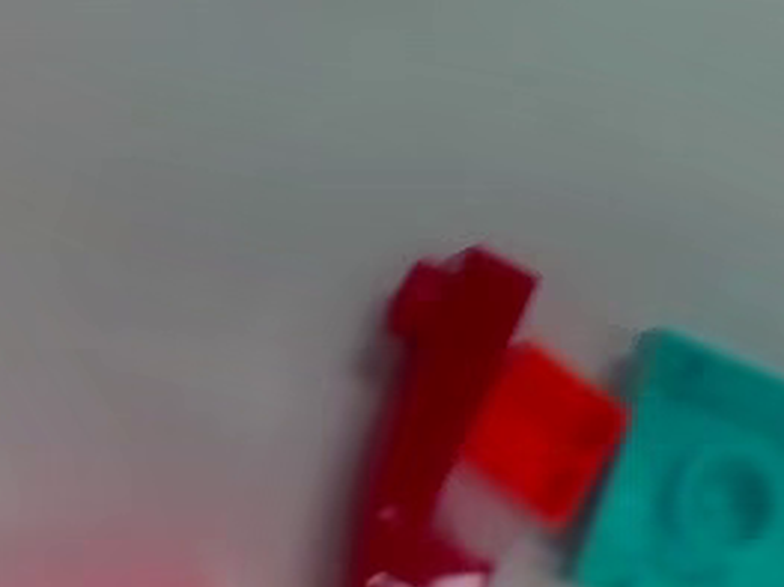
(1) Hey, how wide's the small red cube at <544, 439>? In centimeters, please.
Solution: I'd estimate 1.6cm.
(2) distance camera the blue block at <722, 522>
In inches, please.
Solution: Around 8.7in.
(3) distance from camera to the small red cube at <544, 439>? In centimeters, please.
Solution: Roughly 21.7cm.
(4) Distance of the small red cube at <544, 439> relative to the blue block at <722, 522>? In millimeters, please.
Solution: Around 25mm, point to point.
